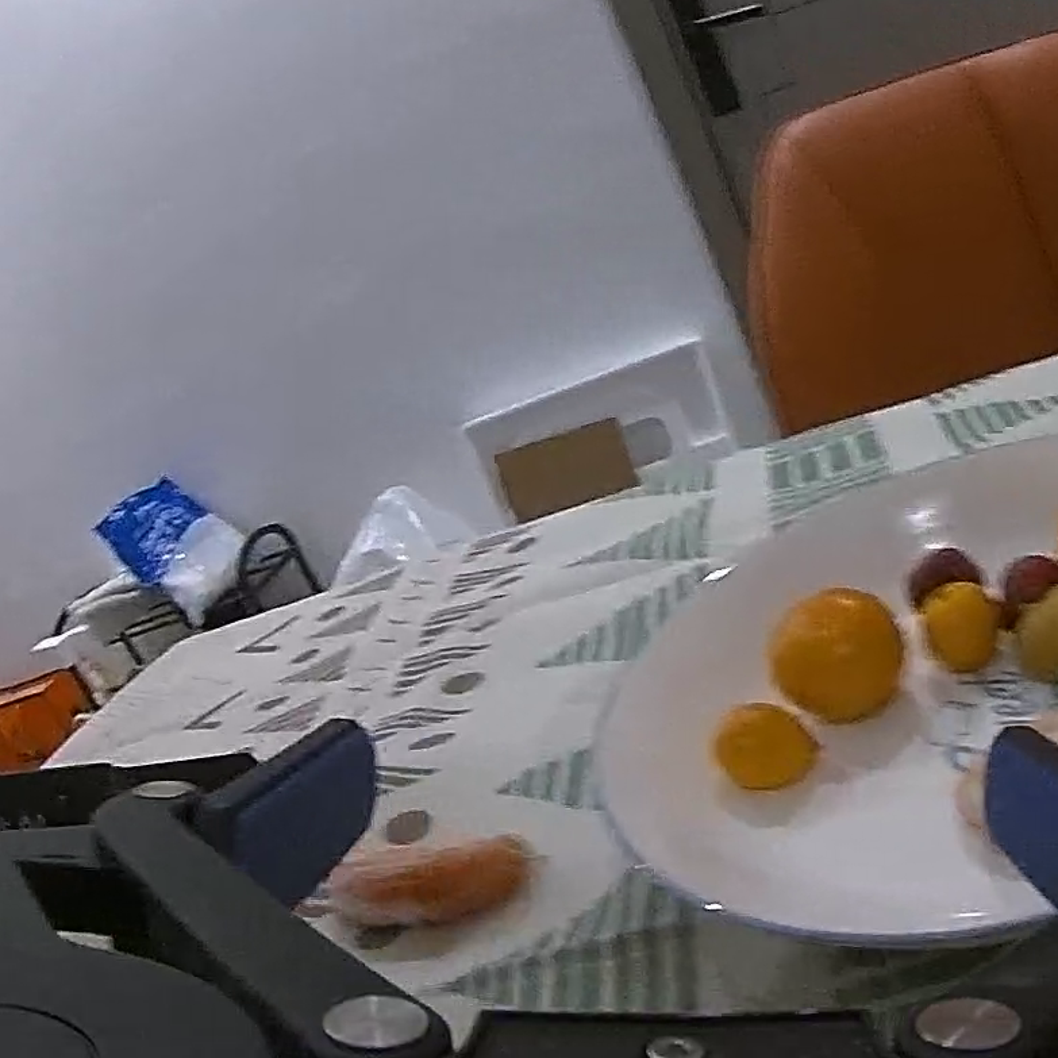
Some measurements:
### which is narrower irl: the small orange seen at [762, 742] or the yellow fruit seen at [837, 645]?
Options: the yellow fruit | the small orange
the small orange

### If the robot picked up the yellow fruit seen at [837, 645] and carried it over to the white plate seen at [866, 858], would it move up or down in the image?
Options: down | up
down

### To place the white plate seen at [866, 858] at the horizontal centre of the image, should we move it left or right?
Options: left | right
left

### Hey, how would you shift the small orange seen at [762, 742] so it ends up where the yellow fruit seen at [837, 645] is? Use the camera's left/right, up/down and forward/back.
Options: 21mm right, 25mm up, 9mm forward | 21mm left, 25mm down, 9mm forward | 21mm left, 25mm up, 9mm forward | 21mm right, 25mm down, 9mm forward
21mm right, 25mm up, 9mm forward

